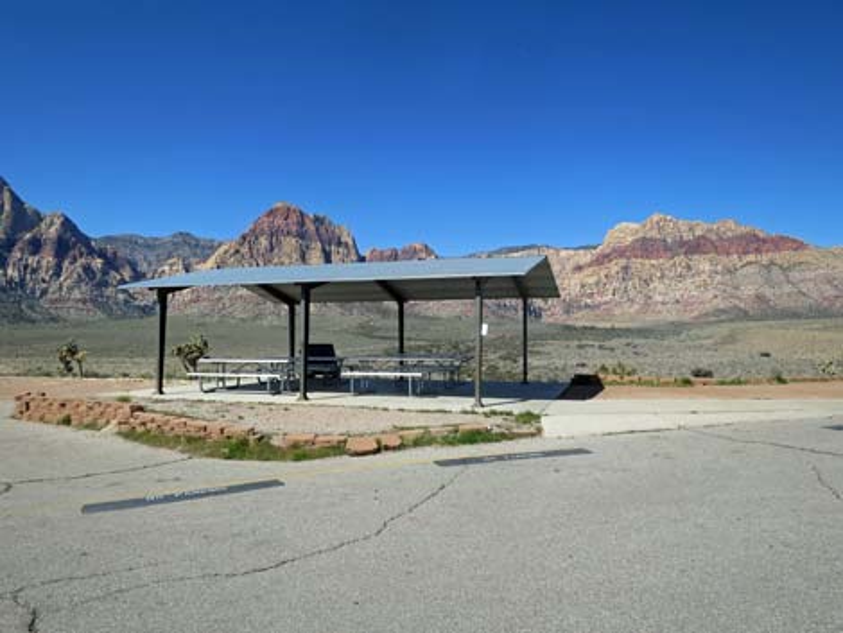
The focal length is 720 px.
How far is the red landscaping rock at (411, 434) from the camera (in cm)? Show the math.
Endpoints: (398, 434), (425, 431)
Actual size ≈ 35.2 cm
Size in pixels = √((425 − 398)² + (434 − 431)²) = 27 px
Depth = focal length × actual size / size in pixels = 720 × 35.2 / 27 = 938.7 cm
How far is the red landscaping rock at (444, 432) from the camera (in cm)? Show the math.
Endpoints: (429, 432), (457, 428)
Actual size ≈ 37.6 cm
Size in pixels = √((457 − 429)² + (432 − 428)²) = 28 px
Depth = focal length × actual size / size in pixels = 720 × 37.6 / 28 = 966.9 cm
